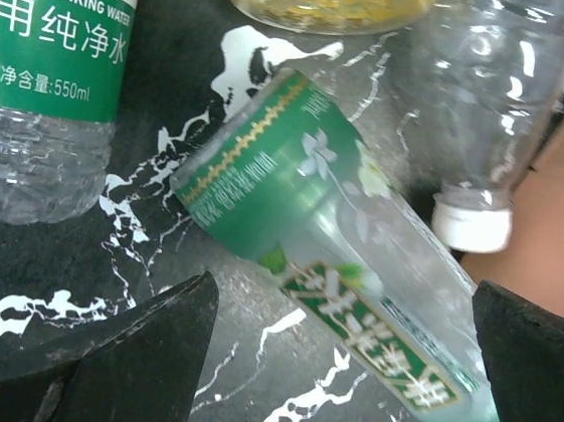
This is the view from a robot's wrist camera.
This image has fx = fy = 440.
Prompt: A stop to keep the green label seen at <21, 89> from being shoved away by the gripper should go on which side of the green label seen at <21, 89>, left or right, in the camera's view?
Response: left

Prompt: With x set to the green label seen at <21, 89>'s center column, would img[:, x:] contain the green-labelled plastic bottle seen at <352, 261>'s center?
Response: yes

